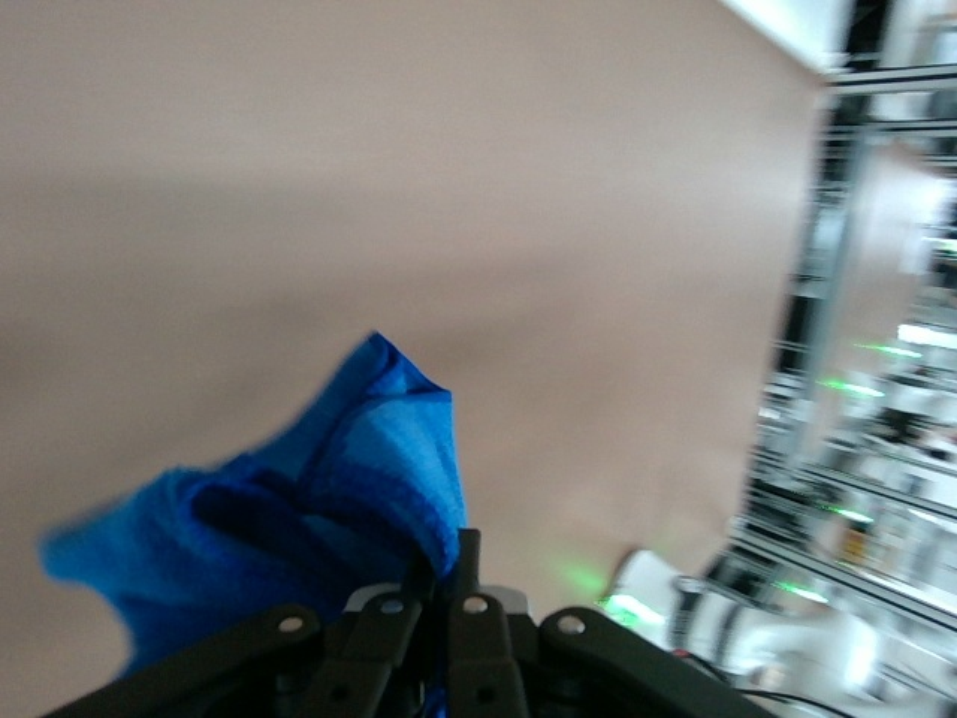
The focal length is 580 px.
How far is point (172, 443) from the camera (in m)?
0.402
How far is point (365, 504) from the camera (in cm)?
15.3
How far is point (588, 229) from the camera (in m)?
0.722
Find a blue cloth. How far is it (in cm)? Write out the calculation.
Pixel: (317, 515)
Endpoints: (129, 627), (452, 427)
Size in pixels = √((452 − 129)² + (627 − 427)²) = 380 px
Real size ≈ 10.1 cm
Distance from the camera = focal length × real size / size in pixels = 580 × 10.1 / 380 = 15.4 cm
